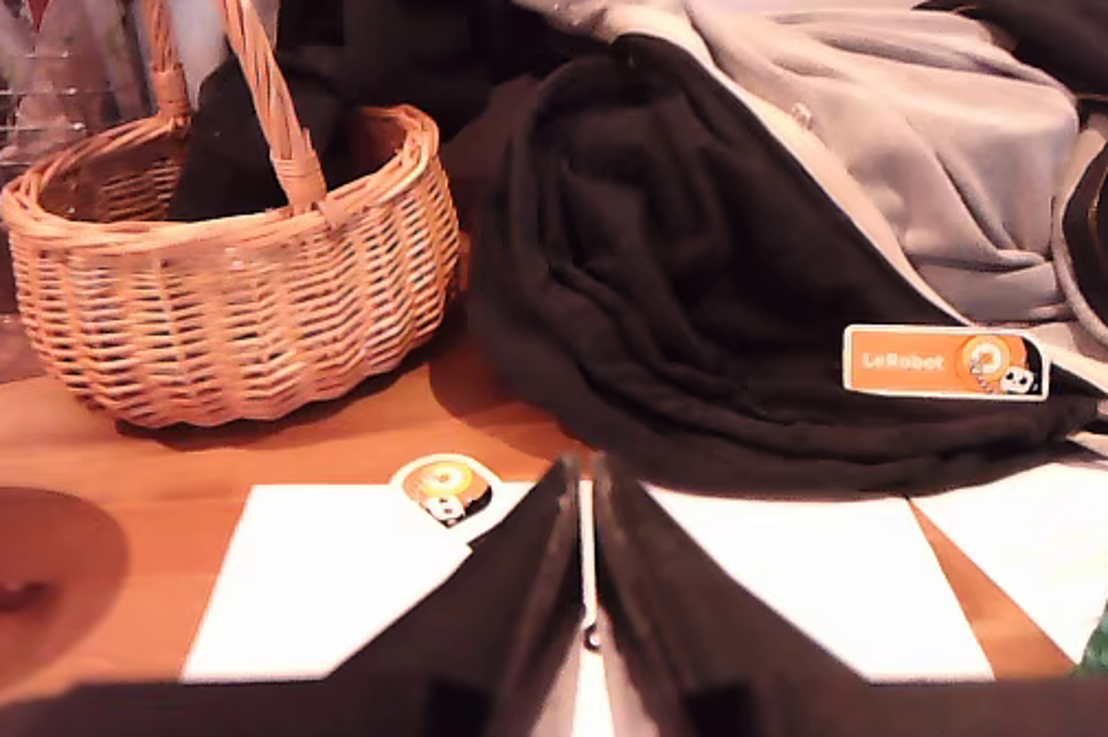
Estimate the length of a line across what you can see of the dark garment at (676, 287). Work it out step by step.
Real span ≈ 25.0 cm
Edge pixels: (508, 144), (913, 490)
Apparent span = √((913 − 508)² + (490 − 144)²) = 533 px
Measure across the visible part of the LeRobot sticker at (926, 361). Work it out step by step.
Real span ≈ 10.2 cm
Edge pixels: (843, 358), (1047, 366)
Apparent span = √((1047 − 843)² + (366 − 358)²) = 204 px
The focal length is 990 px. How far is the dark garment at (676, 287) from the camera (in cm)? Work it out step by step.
Depth = focal length × real span ÷ apparent span = 990 × 25.0 ÷ 533 = 46.4 cm
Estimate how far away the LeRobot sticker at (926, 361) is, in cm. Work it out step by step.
Depth = focal length × real span ÷ apparent span = 990 × 10.2 ÷ 204 = 49.5 cm
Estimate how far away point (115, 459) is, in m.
0.48
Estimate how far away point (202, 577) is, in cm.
40.9
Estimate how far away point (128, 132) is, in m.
0.55
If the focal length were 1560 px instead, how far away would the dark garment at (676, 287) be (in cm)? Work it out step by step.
Depth = focal length × real span ÷ apparent span = 1560 × 25.0 ÷ 533 = 73.2 cm
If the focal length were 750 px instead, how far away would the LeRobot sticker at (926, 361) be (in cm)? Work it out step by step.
Depth = focal length × real span ÷ apparent span = 750 × 10.2 ÷ 204 = 37.5 cm
